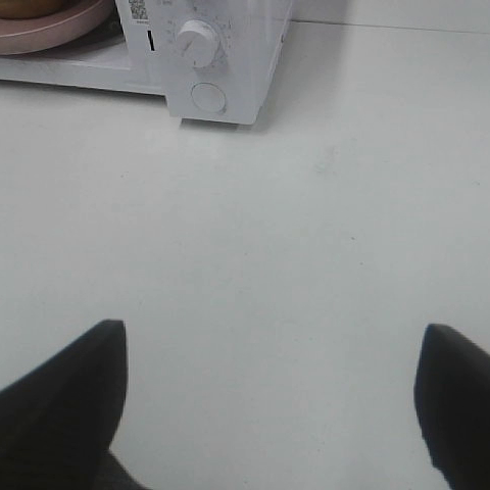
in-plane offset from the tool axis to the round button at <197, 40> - 60 mm left, 64 mm up
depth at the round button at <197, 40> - 439 mm
